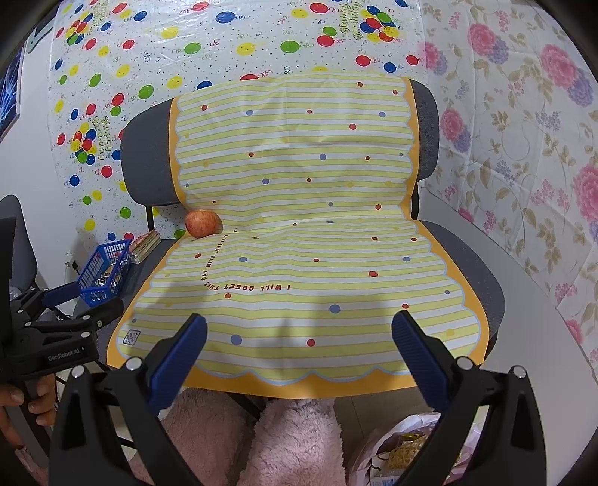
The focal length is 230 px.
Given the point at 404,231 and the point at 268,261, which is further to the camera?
the point at 404,231

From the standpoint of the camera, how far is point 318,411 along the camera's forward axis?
29.0 cm

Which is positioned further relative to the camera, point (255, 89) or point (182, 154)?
point (182, 154)

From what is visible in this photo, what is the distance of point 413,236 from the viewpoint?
0.43 meters

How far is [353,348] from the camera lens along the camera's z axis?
0.829 ft

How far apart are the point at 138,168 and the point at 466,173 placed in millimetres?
935

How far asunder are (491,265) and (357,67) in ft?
2.30

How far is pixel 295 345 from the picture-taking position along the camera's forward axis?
0.26 meters

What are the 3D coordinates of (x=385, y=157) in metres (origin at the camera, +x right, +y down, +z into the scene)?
(0.196, -0.211, 0.459)

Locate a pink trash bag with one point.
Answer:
[403, 452]

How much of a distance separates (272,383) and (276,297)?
0.393 feet

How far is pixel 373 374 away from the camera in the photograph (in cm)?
23.6

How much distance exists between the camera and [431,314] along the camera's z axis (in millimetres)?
273

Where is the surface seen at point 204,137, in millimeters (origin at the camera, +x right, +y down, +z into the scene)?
(-209, -257, 439)

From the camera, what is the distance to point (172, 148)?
45.2 cm

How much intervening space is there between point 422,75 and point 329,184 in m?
0.57

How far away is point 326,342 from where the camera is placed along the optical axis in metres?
0.26
